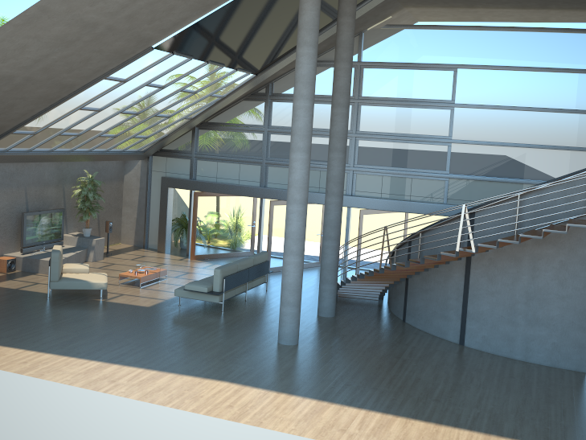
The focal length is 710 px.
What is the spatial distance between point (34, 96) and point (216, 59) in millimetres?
4053

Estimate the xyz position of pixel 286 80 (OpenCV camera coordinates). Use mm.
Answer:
(-175, -3802, 19221)

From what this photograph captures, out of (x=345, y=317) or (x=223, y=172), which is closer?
(x=345, y=317)

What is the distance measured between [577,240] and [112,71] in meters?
9.04

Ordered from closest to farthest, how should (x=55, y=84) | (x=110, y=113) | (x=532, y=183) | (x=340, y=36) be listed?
1. (x=55, y=84)
2. (x=340, y=36)
3. (x=110, y=113)
4. (x=532, y=183)

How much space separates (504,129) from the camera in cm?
1758

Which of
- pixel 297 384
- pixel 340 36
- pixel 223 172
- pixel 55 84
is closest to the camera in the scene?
pixel 297 384

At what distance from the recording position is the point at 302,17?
12.3m

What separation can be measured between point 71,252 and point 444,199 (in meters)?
9.72

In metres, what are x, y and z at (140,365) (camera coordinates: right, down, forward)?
(-2.40, 2.28, 11.29)

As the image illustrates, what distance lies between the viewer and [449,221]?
45.3ft

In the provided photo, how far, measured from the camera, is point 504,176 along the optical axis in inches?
697

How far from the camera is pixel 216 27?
13.6 meters

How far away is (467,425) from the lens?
9.80 m

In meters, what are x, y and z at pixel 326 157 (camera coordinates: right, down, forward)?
(0.90, -1.67, 18.97)

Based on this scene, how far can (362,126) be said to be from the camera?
1854 cm

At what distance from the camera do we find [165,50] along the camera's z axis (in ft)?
44.9

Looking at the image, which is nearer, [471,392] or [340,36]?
[471,392]

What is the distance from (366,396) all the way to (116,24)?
7.17 metres

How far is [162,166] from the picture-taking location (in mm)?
21472

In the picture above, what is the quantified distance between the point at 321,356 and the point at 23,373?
4.81 meters

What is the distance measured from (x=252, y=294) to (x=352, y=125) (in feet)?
17.1
